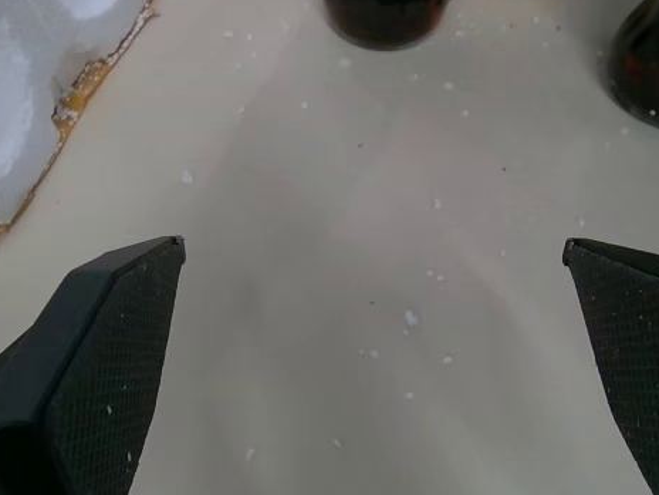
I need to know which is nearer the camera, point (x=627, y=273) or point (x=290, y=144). point (x=627, y=273)
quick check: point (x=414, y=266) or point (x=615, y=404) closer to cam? point (x=615, y=404)
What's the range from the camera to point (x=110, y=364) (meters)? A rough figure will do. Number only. 0.07
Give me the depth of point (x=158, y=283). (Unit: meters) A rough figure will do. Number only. 0.09
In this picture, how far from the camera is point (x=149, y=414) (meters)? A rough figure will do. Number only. 0.08
